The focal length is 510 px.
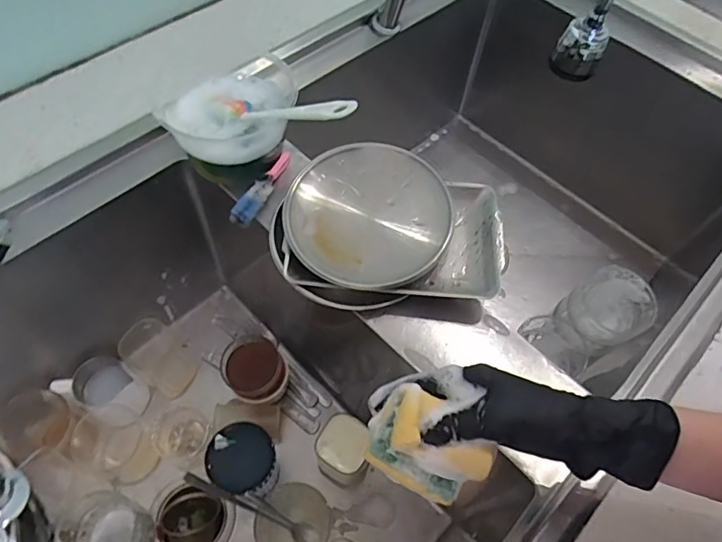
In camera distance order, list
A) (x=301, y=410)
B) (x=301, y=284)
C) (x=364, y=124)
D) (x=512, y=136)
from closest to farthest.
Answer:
(x=301, y=284) < (x=301, y=410) < (x=364, y=124) < (x=512, y=136)

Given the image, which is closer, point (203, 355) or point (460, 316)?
point (460, 316)

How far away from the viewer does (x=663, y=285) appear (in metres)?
0.845

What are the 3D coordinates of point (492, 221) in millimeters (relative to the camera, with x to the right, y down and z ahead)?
(135, -51, 522)

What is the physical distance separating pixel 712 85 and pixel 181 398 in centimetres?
85.9

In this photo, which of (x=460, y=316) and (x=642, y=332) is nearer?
(x=460, y=316)

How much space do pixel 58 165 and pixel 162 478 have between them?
1.313ft

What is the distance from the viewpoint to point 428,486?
0.350 m

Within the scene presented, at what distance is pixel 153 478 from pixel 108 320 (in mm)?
243

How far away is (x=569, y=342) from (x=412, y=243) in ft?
0.786

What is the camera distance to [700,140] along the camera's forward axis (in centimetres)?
86.7

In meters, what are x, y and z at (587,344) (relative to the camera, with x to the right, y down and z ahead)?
(0.269, 0.087, 0.604)

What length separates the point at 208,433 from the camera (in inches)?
26.64

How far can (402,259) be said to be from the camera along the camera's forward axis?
514mm

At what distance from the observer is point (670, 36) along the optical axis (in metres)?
0.727

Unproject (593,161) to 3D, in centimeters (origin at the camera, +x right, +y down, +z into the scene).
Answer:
(46.8, -22.1, 102.5)

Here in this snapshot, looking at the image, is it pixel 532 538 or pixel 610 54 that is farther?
pixel 610 54

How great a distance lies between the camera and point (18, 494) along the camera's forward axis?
296 millimetres

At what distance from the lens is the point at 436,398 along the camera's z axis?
14.24 inches

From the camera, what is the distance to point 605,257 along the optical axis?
2.871 ft

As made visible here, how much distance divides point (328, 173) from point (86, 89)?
0.312 metres

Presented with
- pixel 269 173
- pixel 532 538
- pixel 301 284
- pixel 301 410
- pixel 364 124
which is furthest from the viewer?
pixel 364 124

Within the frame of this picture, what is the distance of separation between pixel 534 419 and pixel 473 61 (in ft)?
2.602
